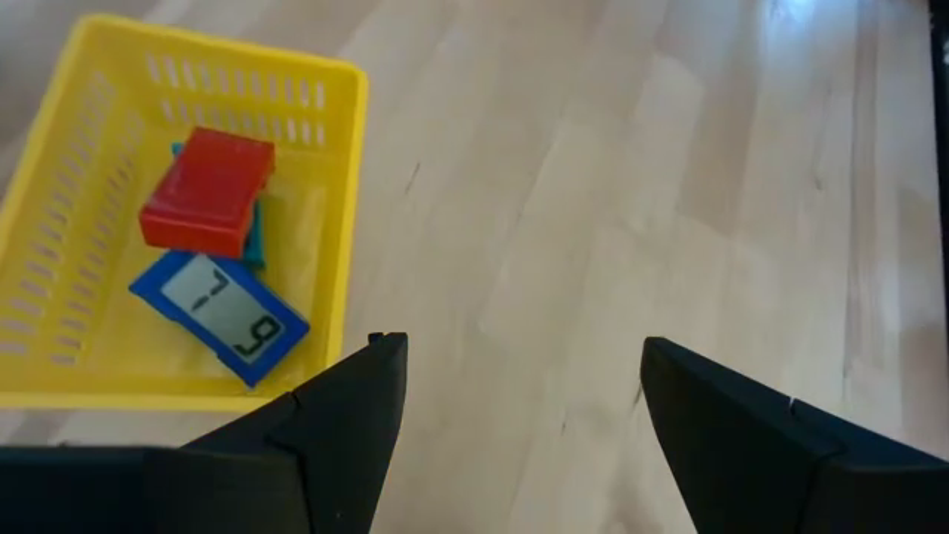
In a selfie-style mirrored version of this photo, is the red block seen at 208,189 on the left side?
no
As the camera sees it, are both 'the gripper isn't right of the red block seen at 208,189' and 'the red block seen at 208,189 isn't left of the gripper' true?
no
